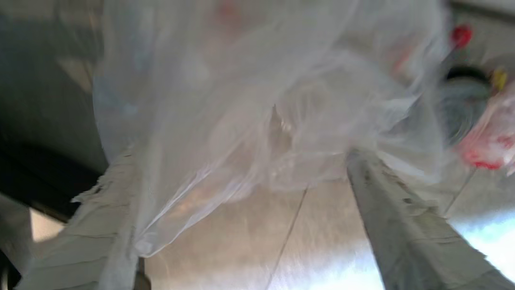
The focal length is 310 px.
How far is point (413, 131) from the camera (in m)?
0.61
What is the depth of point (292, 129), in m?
0.59
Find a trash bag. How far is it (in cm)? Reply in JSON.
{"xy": [246, 86], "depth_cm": 52.5}
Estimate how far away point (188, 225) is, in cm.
67.4
